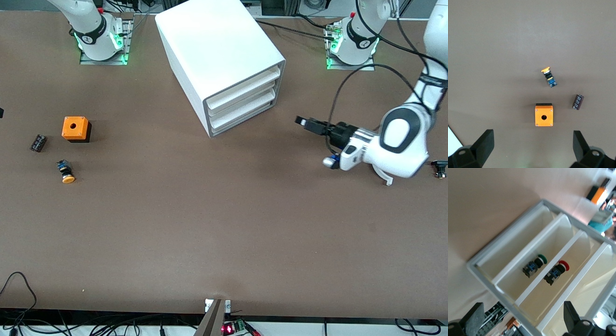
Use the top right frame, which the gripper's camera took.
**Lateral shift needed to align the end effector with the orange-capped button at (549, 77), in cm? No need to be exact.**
Best guess: 4 cm right.

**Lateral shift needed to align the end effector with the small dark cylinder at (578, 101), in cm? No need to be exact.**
Best guess: 16 cm right.

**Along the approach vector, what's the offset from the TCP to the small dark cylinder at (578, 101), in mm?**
404 mm forward.

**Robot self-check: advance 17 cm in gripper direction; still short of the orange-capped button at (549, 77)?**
Yep

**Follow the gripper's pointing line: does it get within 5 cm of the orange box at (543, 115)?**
Nope

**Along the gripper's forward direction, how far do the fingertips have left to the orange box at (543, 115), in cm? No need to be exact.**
Estimated 38 cm.

